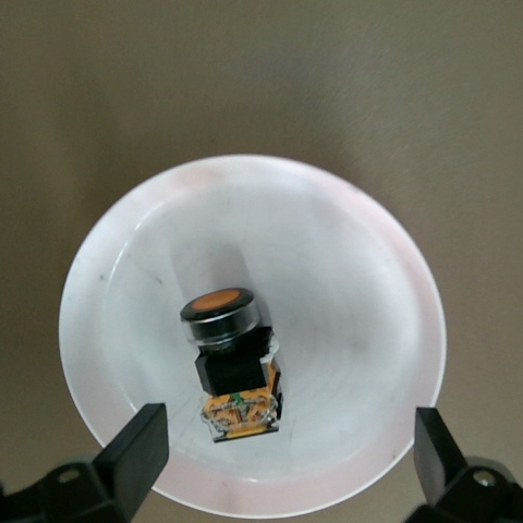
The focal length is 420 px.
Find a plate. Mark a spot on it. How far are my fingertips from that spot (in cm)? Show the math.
Where the fingertips would meet: pixel (295, 416), depth ≈ 16.4 cm
Plate: pixel (408, 283), depth ≈ 20.7 cm
Forward = object depth - fingertip depth = 20.7 - 16.4 = 4.3 cm
Right of the fingertips ≈ 5.2 cm
Down from the fingertips ≈ -5.0 cm
Total distance = √(forward² + right² + down²) = √(4.3² + 5.2² + (-5.0)²) = 8.4 cm
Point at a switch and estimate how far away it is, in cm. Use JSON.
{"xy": [228, 353], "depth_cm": 19.4}
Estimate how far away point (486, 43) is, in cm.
19.2
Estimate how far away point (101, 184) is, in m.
0.206
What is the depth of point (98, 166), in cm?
20.4
